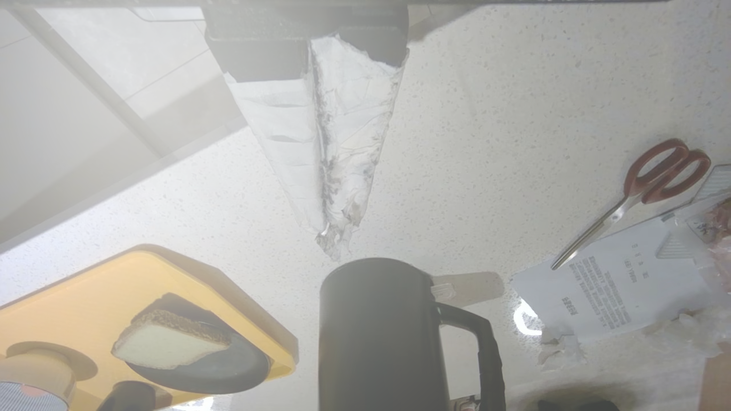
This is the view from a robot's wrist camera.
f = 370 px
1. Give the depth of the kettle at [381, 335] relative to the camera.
355 millimetres
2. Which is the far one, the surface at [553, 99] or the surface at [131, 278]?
the surface at [131, 278]
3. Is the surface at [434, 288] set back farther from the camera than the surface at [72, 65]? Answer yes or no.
no
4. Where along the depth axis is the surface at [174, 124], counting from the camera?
1234 millimetres
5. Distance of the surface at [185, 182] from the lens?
355 millimetres
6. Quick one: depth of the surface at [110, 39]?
1081 millimetres
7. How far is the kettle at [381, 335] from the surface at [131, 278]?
307 millimetres
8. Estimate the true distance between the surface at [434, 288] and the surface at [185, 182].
310 millimetres
